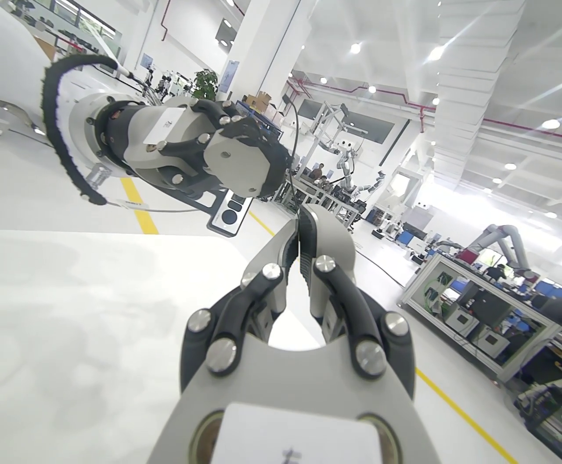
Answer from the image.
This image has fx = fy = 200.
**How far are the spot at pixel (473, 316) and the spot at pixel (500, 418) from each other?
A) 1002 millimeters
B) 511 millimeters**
A) 1002 millimeters

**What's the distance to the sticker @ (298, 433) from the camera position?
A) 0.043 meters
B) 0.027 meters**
A) 0.043 meters

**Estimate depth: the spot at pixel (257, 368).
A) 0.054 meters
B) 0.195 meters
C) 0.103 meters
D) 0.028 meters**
A) 0.054 meters

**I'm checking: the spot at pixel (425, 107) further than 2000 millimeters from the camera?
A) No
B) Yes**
B) Yes

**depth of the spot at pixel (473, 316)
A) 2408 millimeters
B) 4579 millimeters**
A) 2408 millimeters

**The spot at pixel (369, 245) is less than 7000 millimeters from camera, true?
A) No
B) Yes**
B) Yes

